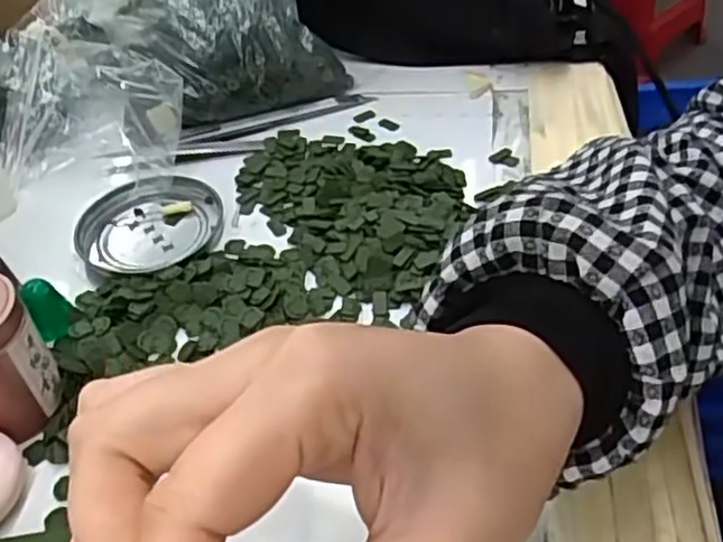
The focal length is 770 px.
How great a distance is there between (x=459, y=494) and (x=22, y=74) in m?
0.421

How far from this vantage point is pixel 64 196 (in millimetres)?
480

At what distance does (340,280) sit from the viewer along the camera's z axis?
1.262 feet

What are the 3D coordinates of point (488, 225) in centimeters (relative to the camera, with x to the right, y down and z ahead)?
(3.9, -1.4, 23.6)

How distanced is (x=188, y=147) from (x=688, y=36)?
6.222ft

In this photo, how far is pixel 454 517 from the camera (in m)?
0.168

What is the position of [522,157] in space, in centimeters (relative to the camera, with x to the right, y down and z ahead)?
(9.4, -6.7, 44.7)

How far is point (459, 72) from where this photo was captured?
0.525m

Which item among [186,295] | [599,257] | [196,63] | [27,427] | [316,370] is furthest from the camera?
[196,63]

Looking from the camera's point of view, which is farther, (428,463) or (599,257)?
(599,257)

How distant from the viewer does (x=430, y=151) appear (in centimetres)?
45.6

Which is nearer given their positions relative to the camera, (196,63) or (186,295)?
(186,295)

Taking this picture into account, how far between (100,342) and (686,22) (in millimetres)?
2041

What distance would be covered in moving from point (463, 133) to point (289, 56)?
121 mm

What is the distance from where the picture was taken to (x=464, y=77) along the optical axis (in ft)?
1.704

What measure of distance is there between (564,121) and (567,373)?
286 millimetres

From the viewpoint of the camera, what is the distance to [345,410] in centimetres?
15.9

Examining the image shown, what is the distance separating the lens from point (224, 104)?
1.571 ft

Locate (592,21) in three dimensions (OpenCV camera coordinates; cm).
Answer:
(15.8, -17.1, 52.3)

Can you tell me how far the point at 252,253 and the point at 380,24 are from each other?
0.705 feet

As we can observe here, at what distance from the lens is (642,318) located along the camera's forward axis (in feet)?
0.695

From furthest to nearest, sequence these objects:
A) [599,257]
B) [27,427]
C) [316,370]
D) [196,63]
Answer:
1. [196,63]
2. [27,427]
3. [599,257]
4. [316,370]

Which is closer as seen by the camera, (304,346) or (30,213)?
(304,346)
